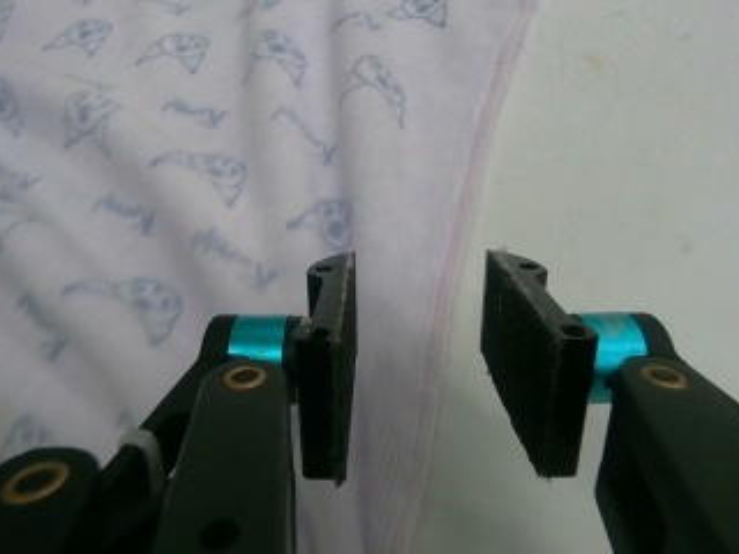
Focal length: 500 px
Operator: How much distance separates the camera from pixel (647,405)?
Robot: 0.063 metres, roughly.
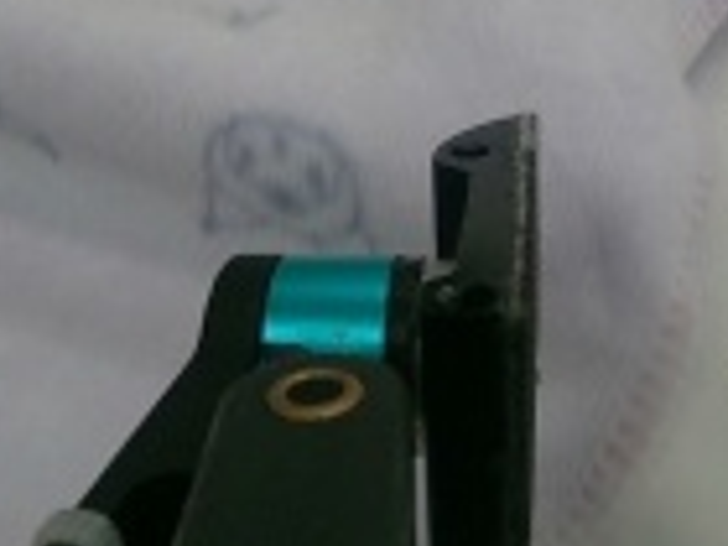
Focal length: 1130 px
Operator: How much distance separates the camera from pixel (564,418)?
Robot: 0.126 metres, roughly.
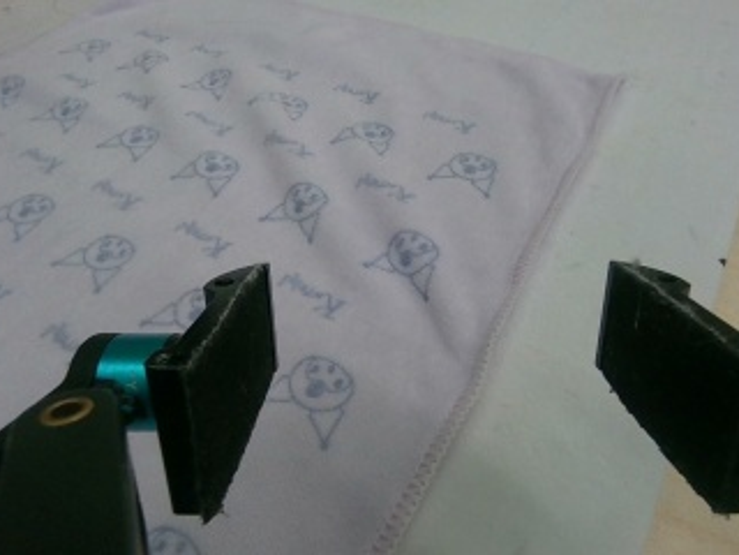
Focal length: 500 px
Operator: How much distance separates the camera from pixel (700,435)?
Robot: 0.072 metres, roughly.
